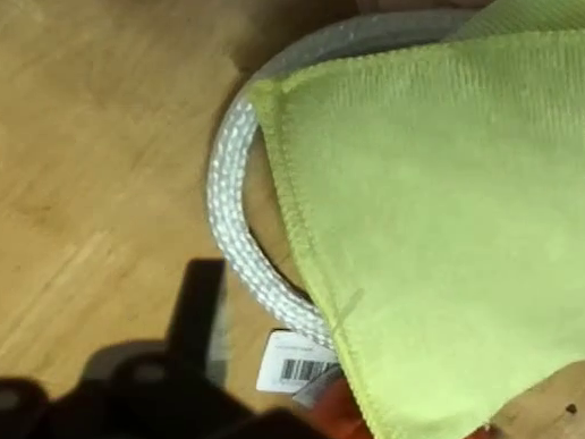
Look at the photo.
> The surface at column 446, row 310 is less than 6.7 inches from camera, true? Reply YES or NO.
NO
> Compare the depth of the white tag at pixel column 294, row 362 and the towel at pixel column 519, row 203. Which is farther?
white tag
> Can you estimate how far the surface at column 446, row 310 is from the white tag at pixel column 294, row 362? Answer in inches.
3.5
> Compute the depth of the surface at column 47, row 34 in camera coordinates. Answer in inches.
11.0
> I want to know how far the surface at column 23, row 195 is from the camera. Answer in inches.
12.1
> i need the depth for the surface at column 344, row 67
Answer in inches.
9.6
